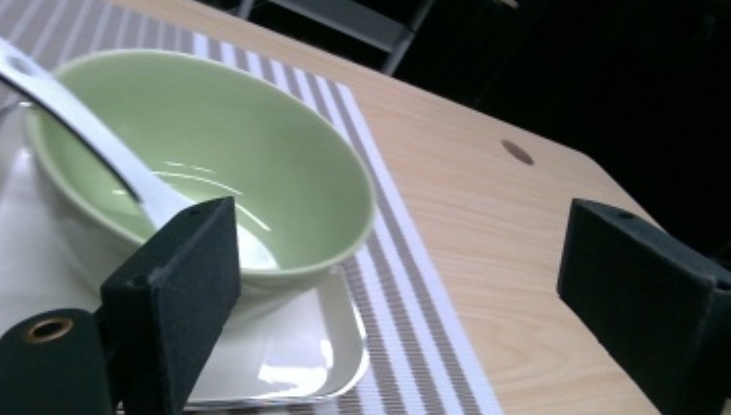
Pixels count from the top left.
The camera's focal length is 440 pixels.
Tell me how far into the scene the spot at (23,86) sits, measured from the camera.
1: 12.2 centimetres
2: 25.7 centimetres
1
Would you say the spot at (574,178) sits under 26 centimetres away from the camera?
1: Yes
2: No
2
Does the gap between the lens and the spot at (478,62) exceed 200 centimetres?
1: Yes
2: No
1
